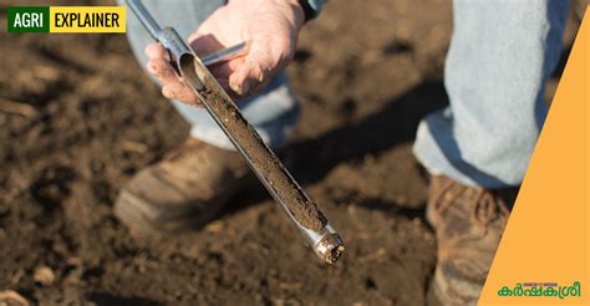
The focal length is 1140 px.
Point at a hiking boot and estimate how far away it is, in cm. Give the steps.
Position in the image: (182, 188)
Edges: (117, 217), (244, 162)
Size in the image = √((244 - 117)² + (217 - 162)²) = 138 px
Physical size ≈ 22.3 cm
Distance = focal length × physical size / size in the image = 1140 × 22.3 / 138 = 184.2 cm
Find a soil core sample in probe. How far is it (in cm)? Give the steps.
Position in the image: (263, 158)
Edges: (203, 77), (320, 230)
Size in the image = √((320 - 203)² + (230 - 77)²) = 193 px
Physical size ≈ 22.4 cm
Distance = focal length × physical size / size in the image = 1140 × 22.4 / 193 = 132.3 cm
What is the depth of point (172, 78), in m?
1.422
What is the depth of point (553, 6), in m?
1.519
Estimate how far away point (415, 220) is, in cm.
181.3
